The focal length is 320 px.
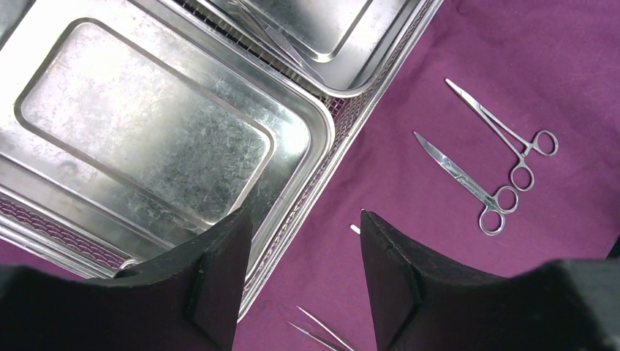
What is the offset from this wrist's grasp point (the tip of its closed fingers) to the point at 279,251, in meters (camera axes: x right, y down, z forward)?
(-0.017, 0.031, 0.058)

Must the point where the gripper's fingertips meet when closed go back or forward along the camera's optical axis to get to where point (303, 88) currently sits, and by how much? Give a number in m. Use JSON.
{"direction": "forward", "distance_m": 0.073}

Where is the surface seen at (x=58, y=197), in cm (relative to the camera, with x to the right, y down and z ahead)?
(-18.8, 1.5, 23.4)

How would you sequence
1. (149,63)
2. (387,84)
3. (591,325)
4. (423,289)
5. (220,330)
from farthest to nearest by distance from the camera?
(149,63)
(387,84)
(220,330)
(423,289)
(591,325)

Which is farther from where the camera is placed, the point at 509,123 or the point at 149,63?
the point at 509,123

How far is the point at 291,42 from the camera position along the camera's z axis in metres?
0.261

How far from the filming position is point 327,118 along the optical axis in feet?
0.740

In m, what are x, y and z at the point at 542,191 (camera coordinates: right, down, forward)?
(0.239, 0.015, 0.320)

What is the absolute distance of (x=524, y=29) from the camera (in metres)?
0.306

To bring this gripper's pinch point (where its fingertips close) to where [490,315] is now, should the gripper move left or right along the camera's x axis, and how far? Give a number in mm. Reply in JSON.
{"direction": "right", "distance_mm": 30}

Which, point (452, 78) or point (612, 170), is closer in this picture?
point (452, 78)

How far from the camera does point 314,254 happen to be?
0.913 feet

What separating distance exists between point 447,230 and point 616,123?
0.224 metres

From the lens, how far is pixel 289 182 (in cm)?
26.8

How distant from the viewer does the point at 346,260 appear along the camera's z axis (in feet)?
0.932

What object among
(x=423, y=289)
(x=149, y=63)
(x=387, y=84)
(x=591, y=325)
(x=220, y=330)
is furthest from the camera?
(x=149, y=63)

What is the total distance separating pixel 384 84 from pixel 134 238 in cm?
22.2

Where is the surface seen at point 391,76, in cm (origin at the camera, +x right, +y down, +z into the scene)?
(5.6, -6.9, 21.5)

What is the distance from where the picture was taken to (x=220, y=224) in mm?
120

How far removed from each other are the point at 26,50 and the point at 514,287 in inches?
12.35

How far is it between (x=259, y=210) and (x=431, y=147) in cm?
16.8

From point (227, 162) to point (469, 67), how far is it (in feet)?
0.790

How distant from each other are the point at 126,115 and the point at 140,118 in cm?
1.1

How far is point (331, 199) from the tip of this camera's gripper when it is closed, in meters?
0.131

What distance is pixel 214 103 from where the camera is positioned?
0.253 m

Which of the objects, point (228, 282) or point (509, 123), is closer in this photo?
point (228, 282)

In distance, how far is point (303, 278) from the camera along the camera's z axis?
27.7cm
